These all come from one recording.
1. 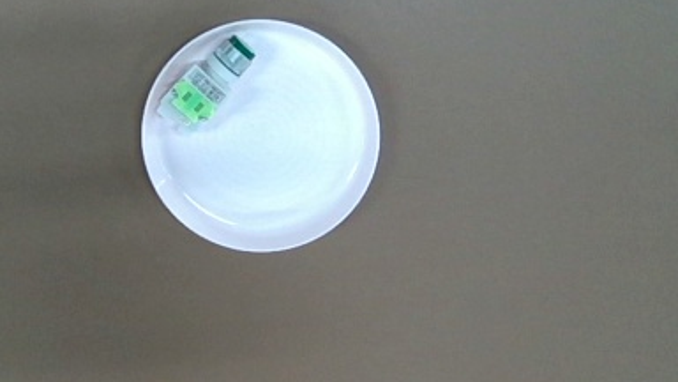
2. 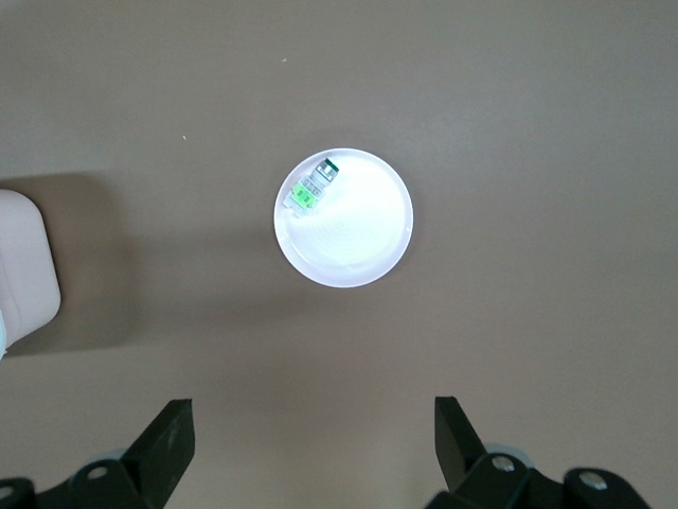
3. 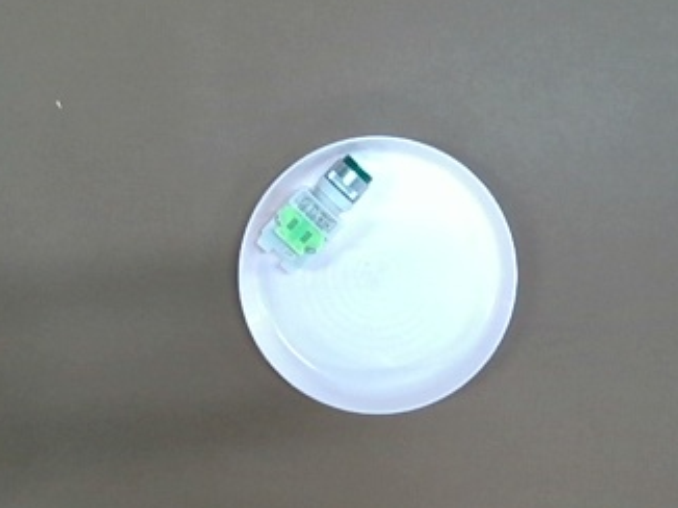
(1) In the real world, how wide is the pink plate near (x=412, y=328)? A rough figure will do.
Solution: 19 centimetres
